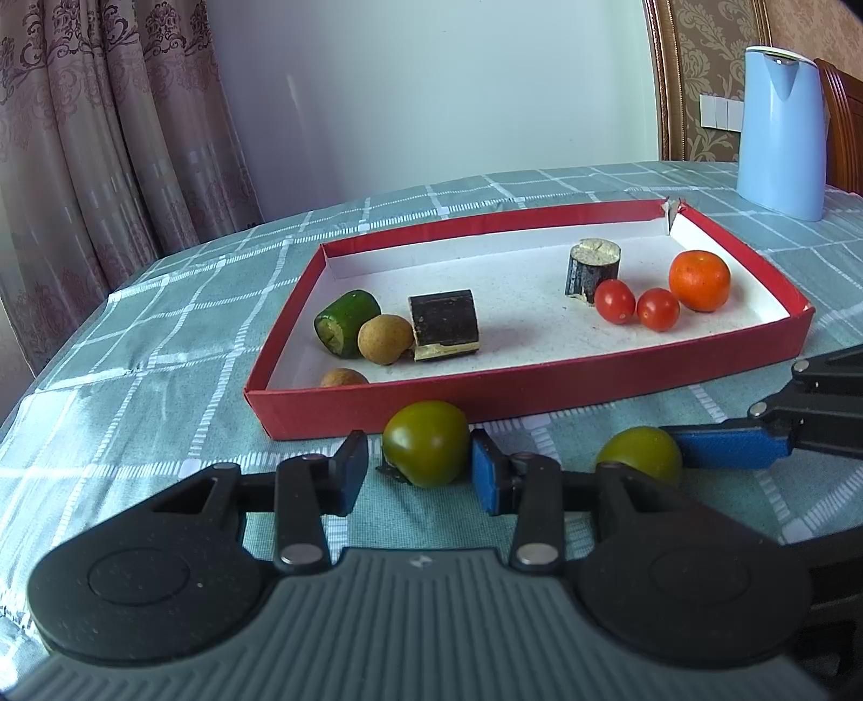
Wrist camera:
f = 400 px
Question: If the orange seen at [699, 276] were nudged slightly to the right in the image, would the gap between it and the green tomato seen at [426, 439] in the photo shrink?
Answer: no

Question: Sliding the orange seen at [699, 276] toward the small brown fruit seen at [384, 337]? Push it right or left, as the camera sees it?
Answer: left

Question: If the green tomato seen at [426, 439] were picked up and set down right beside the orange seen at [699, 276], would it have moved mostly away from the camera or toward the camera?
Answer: away from the camera

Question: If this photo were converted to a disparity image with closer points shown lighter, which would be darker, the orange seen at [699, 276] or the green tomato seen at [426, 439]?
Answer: the orange

